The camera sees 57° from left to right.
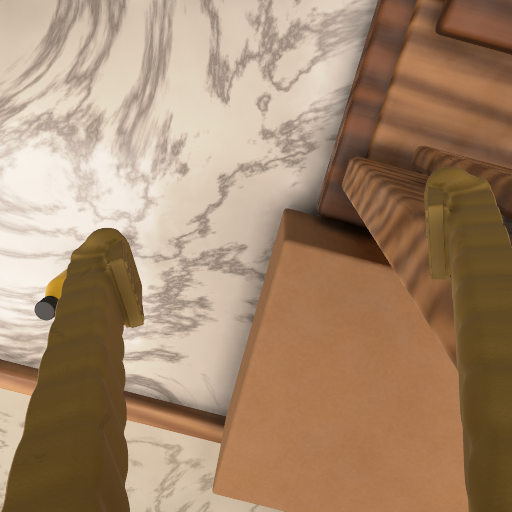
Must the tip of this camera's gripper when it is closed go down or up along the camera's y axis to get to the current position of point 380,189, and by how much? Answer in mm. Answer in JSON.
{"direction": "up", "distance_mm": 51}

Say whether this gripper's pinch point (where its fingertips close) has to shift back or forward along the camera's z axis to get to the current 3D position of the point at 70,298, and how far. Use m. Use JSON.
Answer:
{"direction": "back", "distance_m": 0.062}

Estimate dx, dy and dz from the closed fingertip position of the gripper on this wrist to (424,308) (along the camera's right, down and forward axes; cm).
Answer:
(8.4, 3.9, 2.9)

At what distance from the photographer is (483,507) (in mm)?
70

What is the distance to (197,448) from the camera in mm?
1840

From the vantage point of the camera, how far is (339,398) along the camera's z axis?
620mm

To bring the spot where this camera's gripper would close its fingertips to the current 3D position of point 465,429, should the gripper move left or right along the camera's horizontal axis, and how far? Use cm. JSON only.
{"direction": "right", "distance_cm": 3.0}

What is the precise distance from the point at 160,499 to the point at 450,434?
5.389 ft

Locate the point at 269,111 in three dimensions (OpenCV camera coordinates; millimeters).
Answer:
(20, -210, 685)

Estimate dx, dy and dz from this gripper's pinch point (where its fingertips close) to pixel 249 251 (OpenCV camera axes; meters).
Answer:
(-0.020, 0.002, 0.521)

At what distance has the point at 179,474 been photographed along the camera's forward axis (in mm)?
1885

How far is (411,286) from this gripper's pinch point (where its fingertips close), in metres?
0.107

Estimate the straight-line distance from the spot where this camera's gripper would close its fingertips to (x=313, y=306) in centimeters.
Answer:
36.1

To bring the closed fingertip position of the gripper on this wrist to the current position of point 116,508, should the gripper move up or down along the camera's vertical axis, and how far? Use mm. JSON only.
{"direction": "down", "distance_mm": 62}

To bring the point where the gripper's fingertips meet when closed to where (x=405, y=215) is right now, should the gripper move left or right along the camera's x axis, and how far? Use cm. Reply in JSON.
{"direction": "right", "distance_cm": 9.7}

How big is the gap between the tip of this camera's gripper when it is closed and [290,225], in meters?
0.395

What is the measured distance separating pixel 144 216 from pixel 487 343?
687 millimetres

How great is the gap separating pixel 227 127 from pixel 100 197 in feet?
0.750

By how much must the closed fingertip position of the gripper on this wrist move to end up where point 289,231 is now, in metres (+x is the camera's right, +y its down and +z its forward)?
(0.032, -0.021, 0.362)

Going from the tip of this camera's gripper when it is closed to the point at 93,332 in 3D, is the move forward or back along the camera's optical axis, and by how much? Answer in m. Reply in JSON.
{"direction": "back", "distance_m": 0.088}
